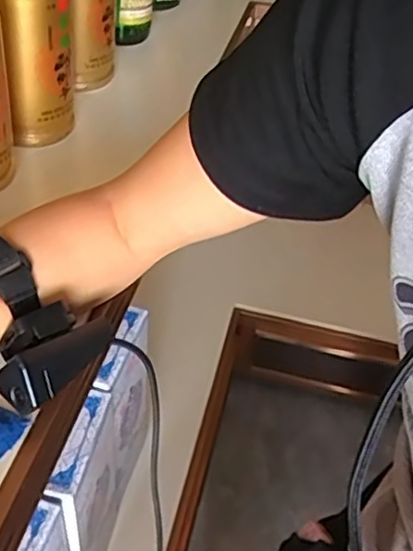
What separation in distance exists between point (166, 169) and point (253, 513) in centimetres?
88.3

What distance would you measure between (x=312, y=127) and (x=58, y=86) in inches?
13.00

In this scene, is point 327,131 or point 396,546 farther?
point 396,546

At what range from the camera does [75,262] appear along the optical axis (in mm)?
384

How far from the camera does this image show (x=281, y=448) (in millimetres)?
1234

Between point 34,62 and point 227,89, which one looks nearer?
point 227,89

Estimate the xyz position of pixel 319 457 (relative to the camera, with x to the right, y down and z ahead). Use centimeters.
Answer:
(21.0, 34.2, 125.5)

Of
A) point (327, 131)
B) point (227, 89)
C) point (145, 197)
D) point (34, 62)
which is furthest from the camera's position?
point (34, 62)

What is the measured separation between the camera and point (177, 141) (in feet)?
1.146

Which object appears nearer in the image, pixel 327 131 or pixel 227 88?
pixel 327 131

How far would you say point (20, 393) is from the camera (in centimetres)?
34.3

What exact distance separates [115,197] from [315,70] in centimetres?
18.6

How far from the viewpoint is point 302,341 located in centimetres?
119.1

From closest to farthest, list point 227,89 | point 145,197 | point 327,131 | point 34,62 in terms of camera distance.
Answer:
point 327,131, point 227,89, point 145,197, point 34,62

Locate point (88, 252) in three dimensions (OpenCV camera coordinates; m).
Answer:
(-0.072, -0.014, 0.389)

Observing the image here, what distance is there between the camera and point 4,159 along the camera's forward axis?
0.496 metres

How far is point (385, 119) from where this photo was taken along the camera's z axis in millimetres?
244

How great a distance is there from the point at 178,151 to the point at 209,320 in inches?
28.57

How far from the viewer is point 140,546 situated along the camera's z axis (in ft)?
2.757

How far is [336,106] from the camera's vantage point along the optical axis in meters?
0.251

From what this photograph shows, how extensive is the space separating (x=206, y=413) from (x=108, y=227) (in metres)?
0.681

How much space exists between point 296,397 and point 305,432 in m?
0.068

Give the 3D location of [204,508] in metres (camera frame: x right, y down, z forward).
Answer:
(-0.006, 0.380, 1.075)
